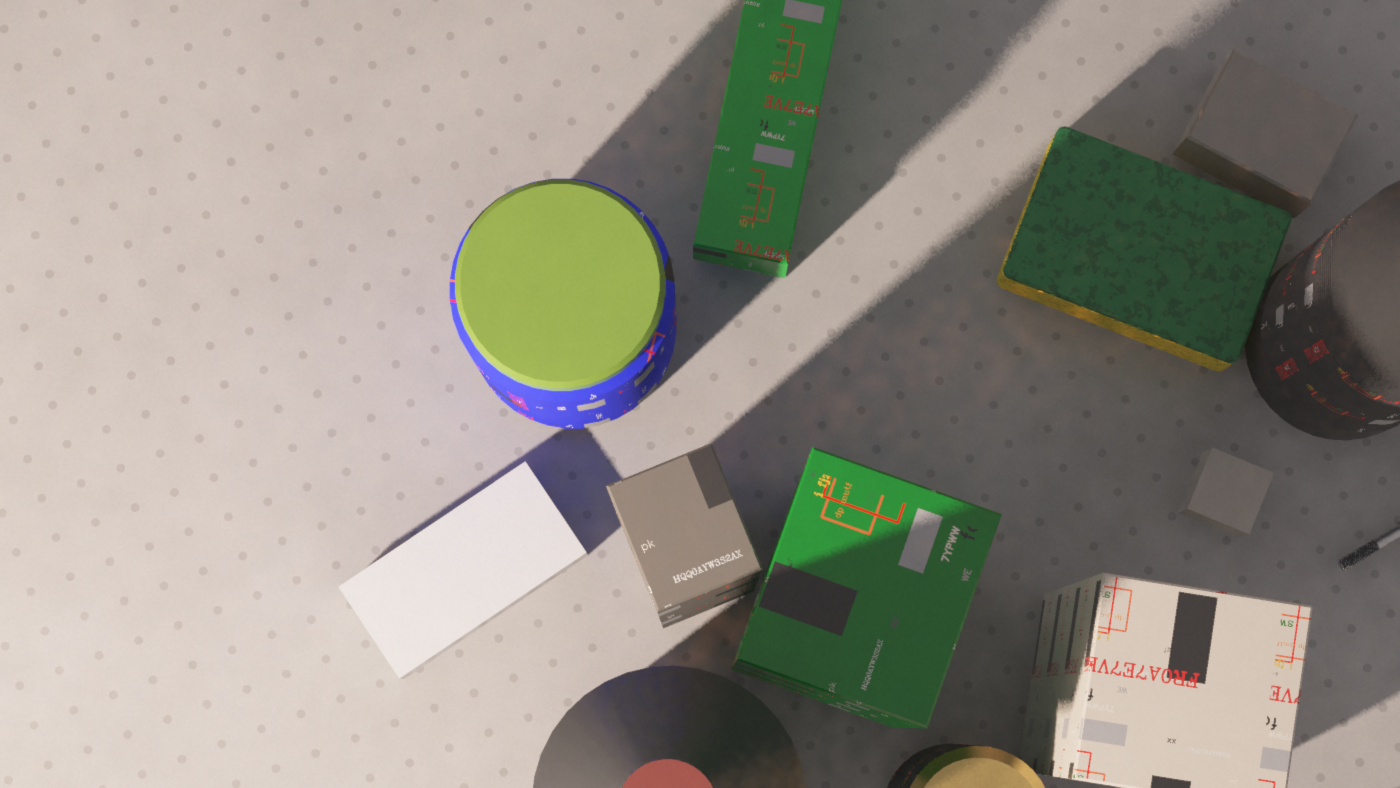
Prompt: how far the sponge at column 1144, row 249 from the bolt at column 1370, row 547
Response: 0.15 meters

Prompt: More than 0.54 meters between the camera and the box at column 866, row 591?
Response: yes

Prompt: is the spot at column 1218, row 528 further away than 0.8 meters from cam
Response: yes

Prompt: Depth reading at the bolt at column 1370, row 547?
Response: 1.33 meters

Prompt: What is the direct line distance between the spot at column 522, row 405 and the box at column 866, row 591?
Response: 0.20 meters

